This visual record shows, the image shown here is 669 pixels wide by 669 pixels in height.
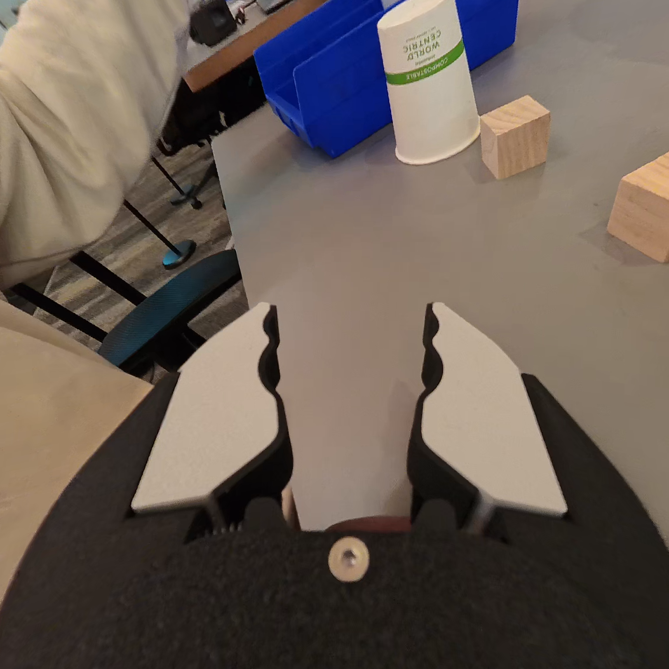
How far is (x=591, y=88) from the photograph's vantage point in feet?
0.933

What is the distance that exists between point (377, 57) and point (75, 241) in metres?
0.368

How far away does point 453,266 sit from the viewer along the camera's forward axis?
240mm

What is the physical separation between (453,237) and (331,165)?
0.730ft

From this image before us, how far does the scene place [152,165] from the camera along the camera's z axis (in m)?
3.684

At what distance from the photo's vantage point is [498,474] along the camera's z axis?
0.064 metres

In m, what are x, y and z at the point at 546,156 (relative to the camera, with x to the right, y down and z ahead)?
(0.173, -0.144, 0.255)

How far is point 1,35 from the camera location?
3494 mm

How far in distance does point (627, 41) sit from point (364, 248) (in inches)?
13.00

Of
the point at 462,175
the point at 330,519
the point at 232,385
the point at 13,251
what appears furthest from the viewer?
the point at 13,251

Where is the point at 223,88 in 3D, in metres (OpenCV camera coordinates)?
(-0.593, -1.344, 1.835)

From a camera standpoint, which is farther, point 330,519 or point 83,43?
point 83,43

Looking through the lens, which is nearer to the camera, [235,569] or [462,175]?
[235,569]

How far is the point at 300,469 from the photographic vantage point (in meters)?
0.203

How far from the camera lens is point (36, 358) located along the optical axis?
0.286m

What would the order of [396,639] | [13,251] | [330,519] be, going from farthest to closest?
[13,251], [330,519], [396,639]

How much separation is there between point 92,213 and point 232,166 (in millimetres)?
250

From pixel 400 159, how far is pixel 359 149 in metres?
0.080

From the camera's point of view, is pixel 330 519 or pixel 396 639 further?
pixel 330 519

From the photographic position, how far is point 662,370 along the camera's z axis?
15.0 cm

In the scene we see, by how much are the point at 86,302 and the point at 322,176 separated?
2.556 metres

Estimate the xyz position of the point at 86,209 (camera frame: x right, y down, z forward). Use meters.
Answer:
(-0.253, -0.130, 0.359)

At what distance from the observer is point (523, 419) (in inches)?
2.94
